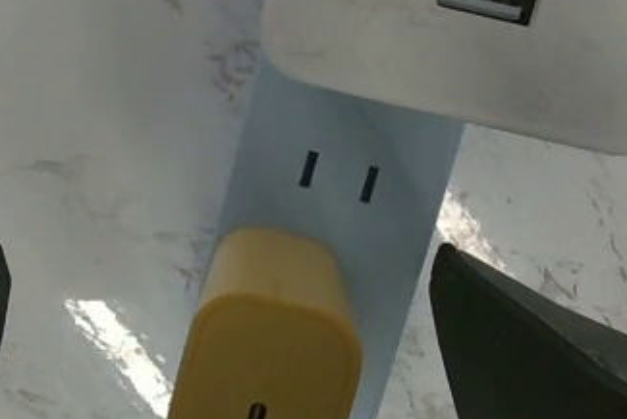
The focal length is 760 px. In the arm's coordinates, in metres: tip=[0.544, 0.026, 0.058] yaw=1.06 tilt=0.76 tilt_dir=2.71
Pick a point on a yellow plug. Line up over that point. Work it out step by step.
Yellow plug: at (265, 387)
Spot straight below the gripper: (216, 267)
Offset right in the picture ≈ 0.011 m
Offset up in the picture ≈ -0.011 m
Picture right, in the arm's axes = (cos(yaw), sin(yaw)) = (cos(1.06), sin(1.06)) = (0.489, 0.872)
Picture up, in the arm's axes = (-sin(yaw), cos(yaw)) = (-0.872, 0.489)
Move = offset right × picture right + offset up × picture up = 0.011 × (0.489, 0.872) + (-0.011) × (-0.872, 0.489) = (0.015, 0.004) m
Target = tip + move = (0.544, 0.026) + (0.015, 0.004) = (0.559, 0.030) m
Length of the move = √(0.015² + 0.004²) = 0.016 m
Lined up before moving (within 0.02 m)? 0.016 < 0.02, so yes
